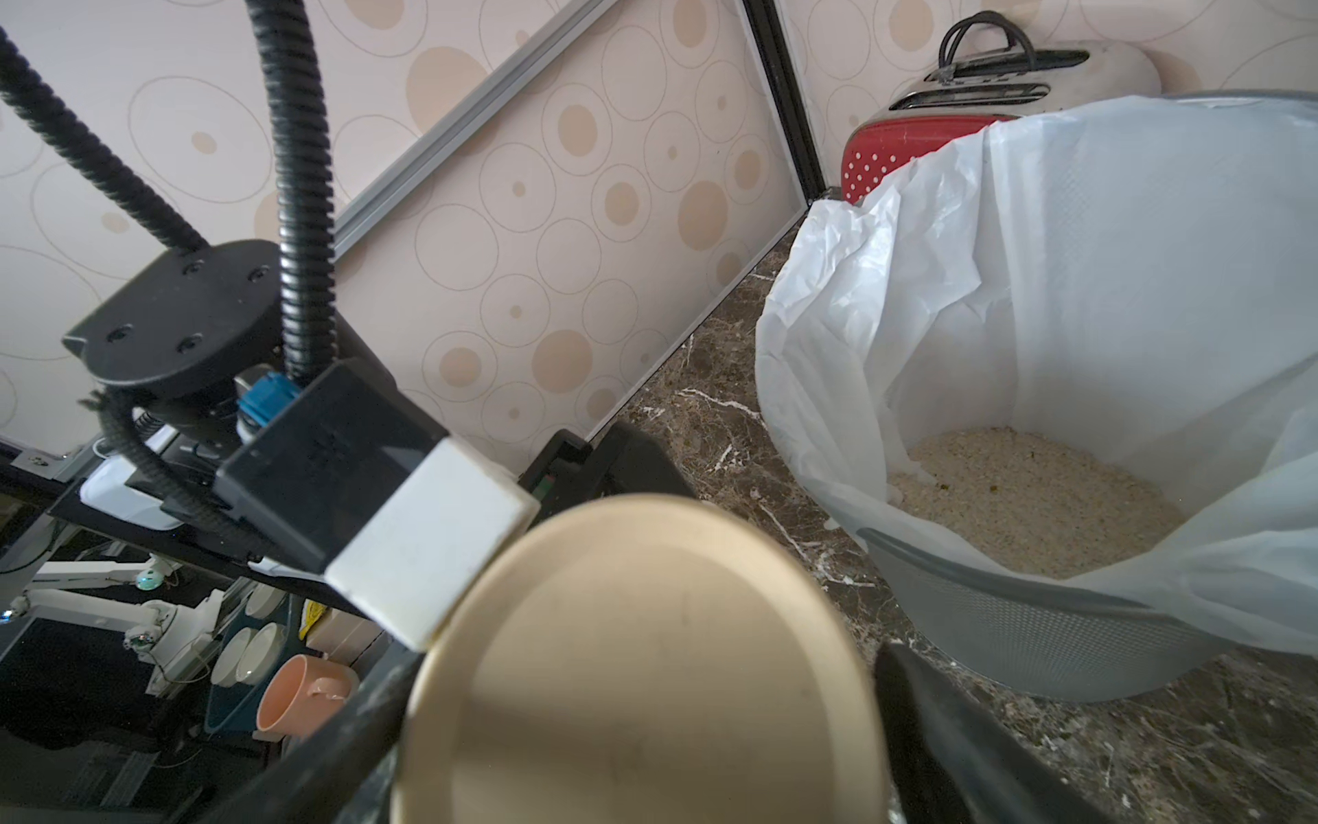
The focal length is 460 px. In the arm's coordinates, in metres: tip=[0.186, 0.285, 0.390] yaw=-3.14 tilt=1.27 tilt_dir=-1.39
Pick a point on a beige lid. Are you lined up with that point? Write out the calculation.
Beige lid: pixel (642, 679)
Spot straight below the gripper: (659, 672)
Gap right in the image: about 0.008 m (as if seen from straight overhead; perspective puts the point's pixel left of the landing spot)
Gap up in the image: about -0.007 m
Image right, in the arm's axes = (cos(yaw), sin(yaw)) = (cos(-3.14), sin(-3.14)) = (-1.000, -0.002)
Image up, in the arm's axes = (-sin(yaw), cos(yaw)) = (0.002, -1.000)
Move = gap right * image right + gap up * image up = 0.008 * (-1.000, -0.002) + (-0.007) * (0.002, -1.000) = (-0.008, 0.007) m
Goal = tip + move = (0.186, 0.285) + (-0.008, 0.007) = (0.178, 0.292) m
Length of the move = sqrt((-0.008)^2 + 0.007^2) = 0.011 m
Lined up (within 0.02 m)? 0.011 < 0.02, so yes
